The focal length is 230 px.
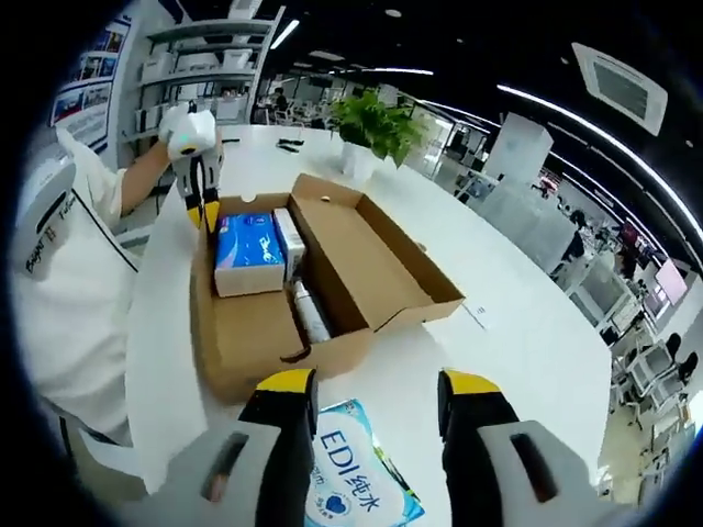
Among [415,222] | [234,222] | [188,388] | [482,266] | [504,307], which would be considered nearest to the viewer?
[188,388]

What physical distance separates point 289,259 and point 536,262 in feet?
3.14

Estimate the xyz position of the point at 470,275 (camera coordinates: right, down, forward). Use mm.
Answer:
(246, 17, 531)

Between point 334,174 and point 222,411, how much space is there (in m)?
0.80

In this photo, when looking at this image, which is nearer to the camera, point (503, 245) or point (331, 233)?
point (331, 233)

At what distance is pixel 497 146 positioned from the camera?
408.1 centimetres

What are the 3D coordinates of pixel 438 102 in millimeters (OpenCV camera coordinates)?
(1590, -3852, 4201)

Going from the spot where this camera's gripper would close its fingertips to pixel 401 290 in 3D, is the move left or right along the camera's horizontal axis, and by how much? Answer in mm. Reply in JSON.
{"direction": "right", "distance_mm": 30}

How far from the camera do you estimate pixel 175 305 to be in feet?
0.77

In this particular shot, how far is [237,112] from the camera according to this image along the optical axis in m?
1.60

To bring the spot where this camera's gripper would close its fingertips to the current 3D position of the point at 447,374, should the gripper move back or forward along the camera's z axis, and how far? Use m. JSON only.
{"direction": "back", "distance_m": 0.033}

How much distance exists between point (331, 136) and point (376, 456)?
1.77 metres

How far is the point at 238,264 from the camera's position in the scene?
0.26 metres

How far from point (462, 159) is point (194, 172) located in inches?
221.47

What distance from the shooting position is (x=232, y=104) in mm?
1510

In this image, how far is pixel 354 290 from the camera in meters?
0.25

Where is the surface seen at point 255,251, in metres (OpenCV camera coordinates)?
(-0.155, -0.022, 0.285)

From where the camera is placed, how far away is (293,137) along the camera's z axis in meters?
1.18

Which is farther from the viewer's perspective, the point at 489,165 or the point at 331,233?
the point at 489,165

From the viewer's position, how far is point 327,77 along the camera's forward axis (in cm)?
395.0

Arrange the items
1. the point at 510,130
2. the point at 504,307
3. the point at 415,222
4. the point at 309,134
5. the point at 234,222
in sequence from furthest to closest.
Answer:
the point at 510,130 > the point at 309,134 > the point at 415,222 > the point at 504,307 > the point at 234,222

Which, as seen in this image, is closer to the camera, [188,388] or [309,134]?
[188,388]

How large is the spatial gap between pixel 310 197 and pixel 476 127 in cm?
557.2

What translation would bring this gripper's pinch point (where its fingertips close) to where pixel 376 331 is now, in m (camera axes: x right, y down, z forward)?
(-0.006, 0.003, 0.082)

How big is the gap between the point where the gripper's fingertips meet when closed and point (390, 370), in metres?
0.17

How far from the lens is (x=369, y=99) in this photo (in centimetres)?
62.6

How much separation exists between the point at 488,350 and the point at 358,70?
6.03m
